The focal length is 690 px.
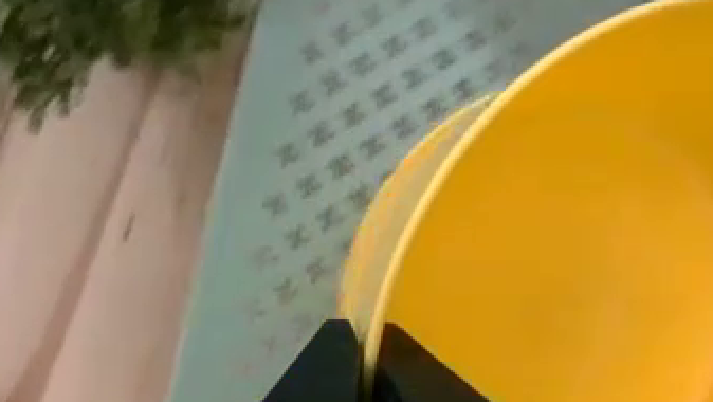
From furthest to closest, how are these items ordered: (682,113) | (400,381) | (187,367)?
(187,367) → (682,113) → (400,381)

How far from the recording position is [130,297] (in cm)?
34.6

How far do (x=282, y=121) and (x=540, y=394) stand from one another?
11.0cm

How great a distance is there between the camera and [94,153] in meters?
0.356

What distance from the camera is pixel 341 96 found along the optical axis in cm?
21.4

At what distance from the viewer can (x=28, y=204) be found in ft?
1.143

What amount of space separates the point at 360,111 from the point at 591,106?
0.090m

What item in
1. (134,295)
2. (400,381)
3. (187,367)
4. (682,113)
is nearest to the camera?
(400,381)

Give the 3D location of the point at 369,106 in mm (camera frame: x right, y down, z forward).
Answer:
(3, -29, 214)

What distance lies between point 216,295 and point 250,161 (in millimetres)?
41

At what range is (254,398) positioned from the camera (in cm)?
19.8

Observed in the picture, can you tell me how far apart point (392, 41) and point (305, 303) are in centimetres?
8.6

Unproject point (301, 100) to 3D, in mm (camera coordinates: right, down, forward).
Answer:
(-17, -31, 212)

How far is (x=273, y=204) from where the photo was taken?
0.679 ft

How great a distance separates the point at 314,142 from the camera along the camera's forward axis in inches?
8.30

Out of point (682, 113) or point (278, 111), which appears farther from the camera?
point (278, 111)

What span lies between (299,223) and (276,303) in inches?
0.99

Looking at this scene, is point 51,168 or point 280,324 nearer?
point 280,324

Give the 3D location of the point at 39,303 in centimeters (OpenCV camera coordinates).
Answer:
(-16.4, 5.3, 34.1)

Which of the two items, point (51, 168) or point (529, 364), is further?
point (51, 168)

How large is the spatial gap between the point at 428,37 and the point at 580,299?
0.344ft

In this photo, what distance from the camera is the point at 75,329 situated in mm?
341

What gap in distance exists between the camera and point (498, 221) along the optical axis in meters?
0.139
